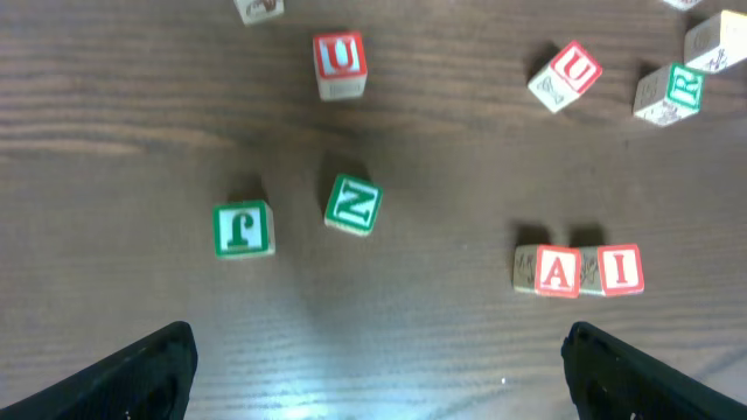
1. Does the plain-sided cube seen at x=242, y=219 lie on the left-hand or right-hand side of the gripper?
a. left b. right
a
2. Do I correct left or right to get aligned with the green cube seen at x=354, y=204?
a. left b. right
a
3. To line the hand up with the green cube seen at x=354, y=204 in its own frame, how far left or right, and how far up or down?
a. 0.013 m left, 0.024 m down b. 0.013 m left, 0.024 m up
a
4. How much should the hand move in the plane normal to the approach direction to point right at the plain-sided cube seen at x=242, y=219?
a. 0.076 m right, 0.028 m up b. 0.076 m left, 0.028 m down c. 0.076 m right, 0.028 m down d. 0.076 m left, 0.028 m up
b
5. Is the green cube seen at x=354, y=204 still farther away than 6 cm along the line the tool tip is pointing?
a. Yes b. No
a
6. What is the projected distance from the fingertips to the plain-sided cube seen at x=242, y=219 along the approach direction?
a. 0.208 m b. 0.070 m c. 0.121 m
c
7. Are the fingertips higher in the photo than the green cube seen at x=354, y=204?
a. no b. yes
a
